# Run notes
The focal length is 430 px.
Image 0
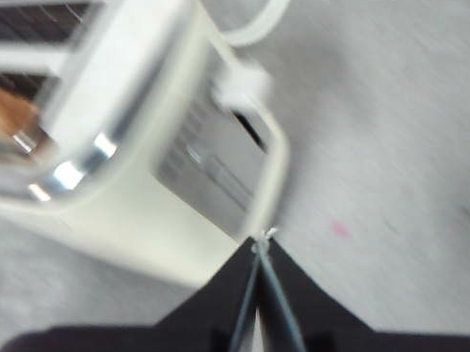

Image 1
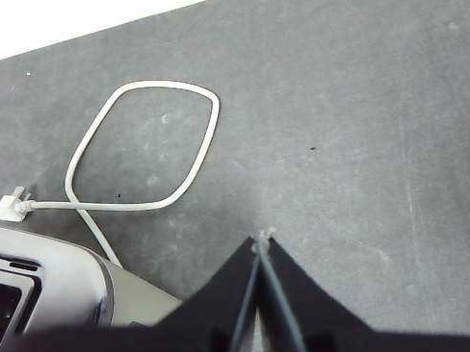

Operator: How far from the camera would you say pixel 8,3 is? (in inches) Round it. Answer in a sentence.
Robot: Relative to the camera, pixel 8,3 sits at a depth of 25 inches.
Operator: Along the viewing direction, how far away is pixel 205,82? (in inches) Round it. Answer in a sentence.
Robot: The depth of pixel 205,82 is 22 inches.
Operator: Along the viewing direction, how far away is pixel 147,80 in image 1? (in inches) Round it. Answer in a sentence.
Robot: The range from the camera to pixel 147,80 in image 1 is 23 inches.
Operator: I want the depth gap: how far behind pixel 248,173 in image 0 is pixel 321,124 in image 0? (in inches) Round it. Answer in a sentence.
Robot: The distance from the camera to pixel 321,124 in image 0 minus the distance to pixel 248,173 in image 0 comes out to 3 inches.
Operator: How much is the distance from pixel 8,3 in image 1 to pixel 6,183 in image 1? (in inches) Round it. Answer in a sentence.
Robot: distance from pixel 8,3 in image 1 to pixel 6,183 in image 1 is roughly 10 inches
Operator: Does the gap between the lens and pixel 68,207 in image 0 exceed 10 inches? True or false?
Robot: false
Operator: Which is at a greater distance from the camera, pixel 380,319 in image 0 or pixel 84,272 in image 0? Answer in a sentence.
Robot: Of pixel 380,319 in image 0 and pixel 84,272 in image 0, the one sitting further away is pixel 84,272 in image 0.
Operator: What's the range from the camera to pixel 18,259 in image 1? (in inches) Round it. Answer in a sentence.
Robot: Along the camera's viewing axis, pixel 18,259 in image 1 is 11 inches out.
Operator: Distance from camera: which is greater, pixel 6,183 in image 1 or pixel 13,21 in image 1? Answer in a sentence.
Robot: Of pixel 6,183 in image 1 and pixel 13,21 in image 1, the more distant from the viewpoint is pixel 13,21 in image 1.
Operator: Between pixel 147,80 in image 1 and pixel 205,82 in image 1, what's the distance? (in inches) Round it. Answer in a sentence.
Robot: The 3D distance between pixel 147,80 in image 1 and pixel 205,82 in image 1 comes to 3 inches.
